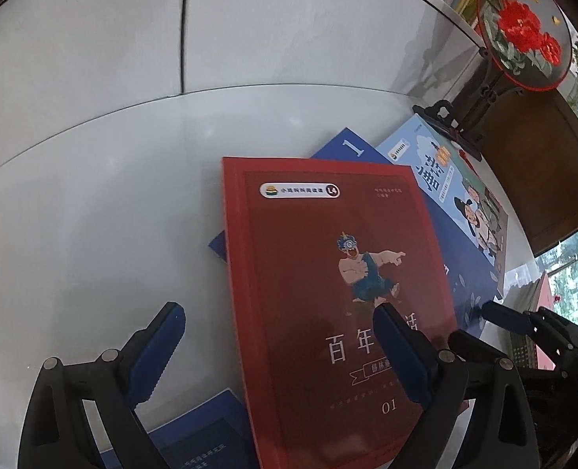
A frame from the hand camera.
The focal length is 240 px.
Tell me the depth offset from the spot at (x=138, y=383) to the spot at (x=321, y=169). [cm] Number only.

11.7

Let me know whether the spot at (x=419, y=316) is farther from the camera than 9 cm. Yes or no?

yes

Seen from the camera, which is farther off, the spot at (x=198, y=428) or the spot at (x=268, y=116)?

spot at (x=268, y=116)

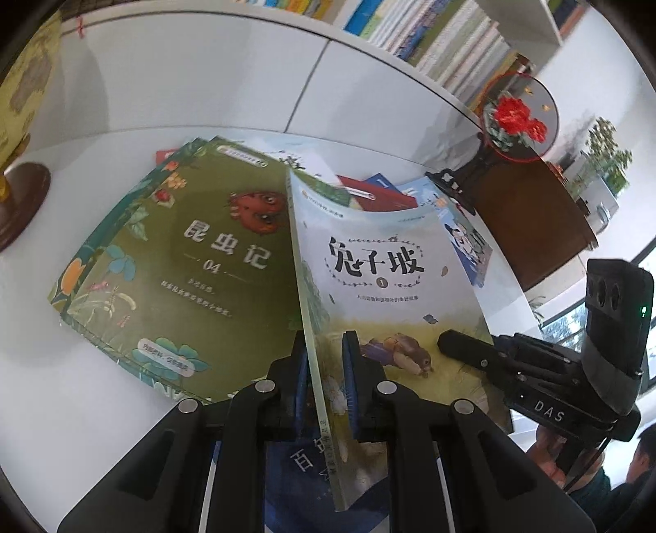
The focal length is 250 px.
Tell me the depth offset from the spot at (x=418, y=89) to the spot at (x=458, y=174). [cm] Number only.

12.6

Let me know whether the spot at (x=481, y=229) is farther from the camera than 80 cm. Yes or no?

no

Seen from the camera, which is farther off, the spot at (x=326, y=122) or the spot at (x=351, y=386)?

spot at (x=326, y=122)

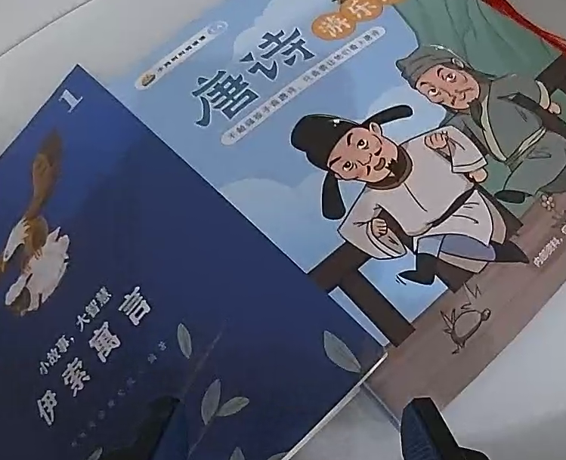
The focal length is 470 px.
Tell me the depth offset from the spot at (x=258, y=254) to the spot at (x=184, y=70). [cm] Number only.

5.5

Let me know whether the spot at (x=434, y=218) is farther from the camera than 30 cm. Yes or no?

no

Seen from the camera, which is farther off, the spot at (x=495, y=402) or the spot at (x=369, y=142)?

spot at (x=369, y=142)

